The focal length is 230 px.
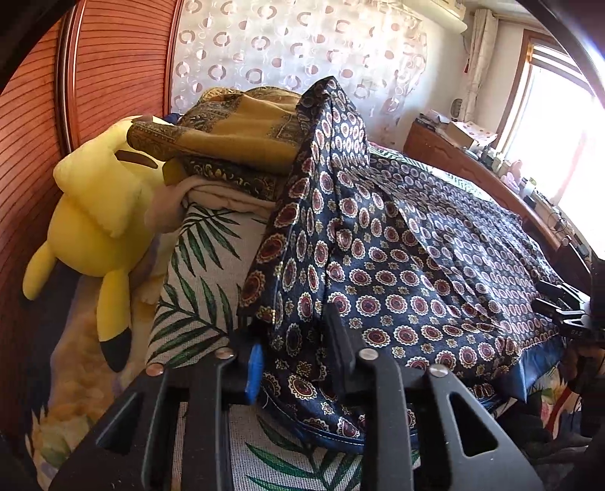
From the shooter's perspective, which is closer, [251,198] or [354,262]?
[354,262]

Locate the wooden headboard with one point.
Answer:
(114, 68)

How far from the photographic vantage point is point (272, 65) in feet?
4.626

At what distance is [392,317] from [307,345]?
0.056 m

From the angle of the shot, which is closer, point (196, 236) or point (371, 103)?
point (196, 236)

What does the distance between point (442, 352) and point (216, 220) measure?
18.2 centimetres

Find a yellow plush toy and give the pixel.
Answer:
(95, 219)

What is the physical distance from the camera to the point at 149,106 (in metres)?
0.673

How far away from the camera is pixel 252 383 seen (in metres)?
0.067

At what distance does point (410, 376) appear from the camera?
0.066m

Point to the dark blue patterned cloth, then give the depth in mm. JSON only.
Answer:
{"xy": [397, 264], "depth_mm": 163}

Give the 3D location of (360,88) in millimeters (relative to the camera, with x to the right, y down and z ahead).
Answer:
(551, -1436, 1590)

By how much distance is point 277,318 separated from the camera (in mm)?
92

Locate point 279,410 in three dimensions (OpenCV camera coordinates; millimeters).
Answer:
(-7, 67, 84)

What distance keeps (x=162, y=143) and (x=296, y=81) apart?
1928 millimetres

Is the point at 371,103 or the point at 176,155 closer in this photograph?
the point at 176,155

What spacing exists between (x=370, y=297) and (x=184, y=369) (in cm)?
11.0

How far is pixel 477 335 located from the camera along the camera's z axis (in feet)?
0.399

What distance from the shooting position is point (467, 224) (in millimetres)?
263

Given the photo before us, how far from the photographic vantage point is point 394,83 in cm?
152.7
